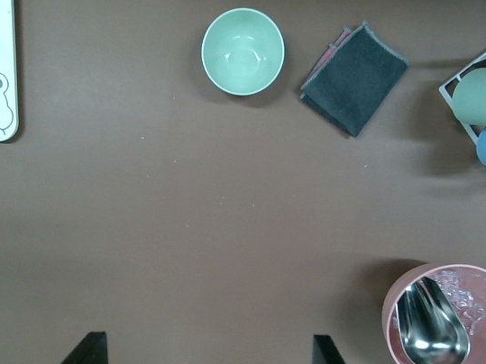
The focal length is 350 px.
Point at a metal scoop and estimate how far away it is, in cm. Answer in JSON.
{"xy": [433, 332], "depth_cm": 55.6}
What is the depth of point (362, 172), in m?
0.578
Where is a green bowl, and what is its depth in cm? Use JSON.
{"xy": [243, 45], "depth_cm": 53.8}
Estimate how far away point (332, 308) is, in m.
0.617
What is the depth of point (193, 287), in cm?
61.8
